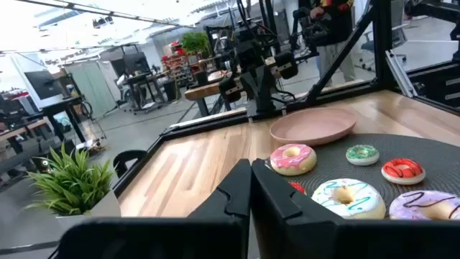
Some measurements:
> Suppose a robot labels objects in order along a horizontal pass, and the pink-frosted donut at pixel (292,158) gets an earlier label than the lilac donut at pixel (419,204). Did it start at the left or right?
left
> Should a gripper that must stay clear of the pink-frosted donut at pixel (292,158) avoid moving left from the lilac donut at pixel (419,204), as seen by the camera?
yes
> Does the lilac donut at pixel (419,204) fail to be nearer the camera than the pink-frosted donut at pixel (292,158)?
no
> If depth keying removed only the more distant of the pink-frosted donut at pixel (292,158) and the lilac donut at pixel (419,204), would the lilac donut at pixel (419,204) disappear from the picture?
no
